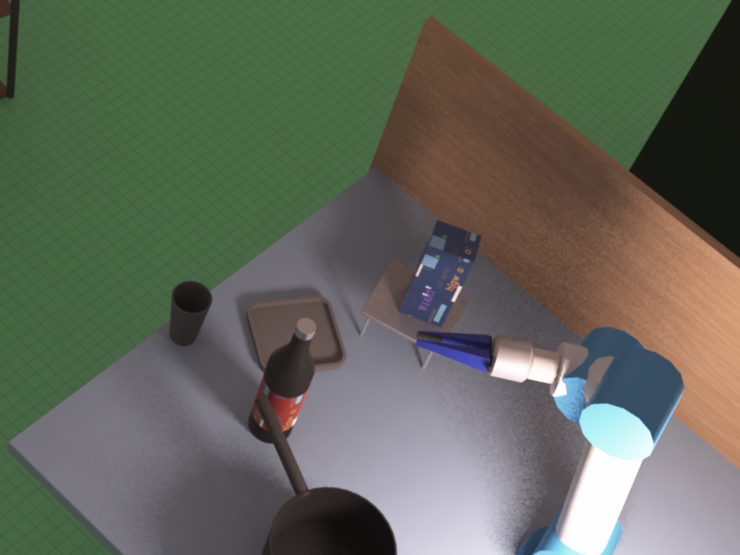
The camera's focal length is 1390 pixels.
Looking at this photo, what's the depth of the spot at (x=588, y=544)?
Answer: 2.16m
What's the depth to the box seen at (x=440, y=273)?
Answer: 2.35m
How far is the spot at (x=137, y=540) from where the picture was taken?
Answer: 2.18m
